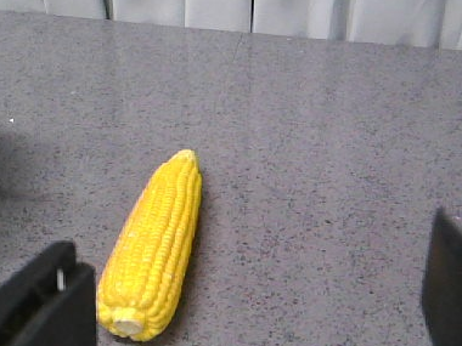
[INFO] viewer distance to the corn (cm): 36
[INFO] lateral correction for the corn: left
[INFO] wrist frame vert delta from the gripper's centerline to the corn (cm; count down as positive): 15
